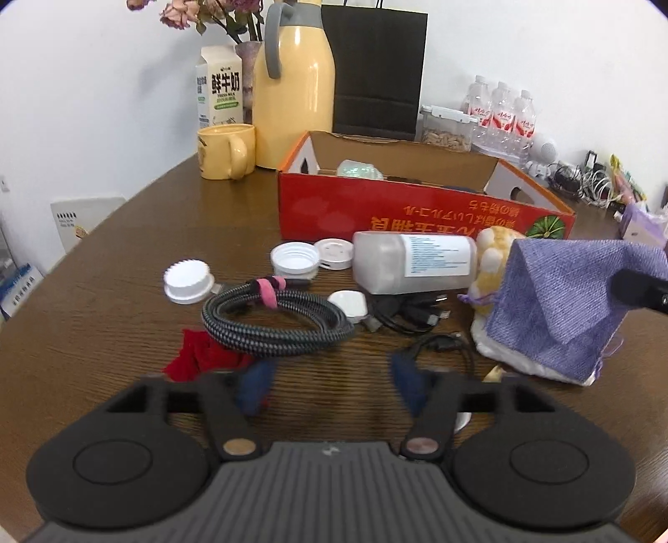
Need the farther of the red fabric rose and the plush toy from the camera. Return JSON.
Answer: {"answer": "plush toy"}
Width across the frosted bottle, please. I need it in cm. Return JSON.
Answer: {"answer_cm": 4.1}
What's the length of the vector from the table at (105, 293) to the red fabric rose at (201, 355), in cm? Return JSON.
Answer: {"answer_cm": 13.9}
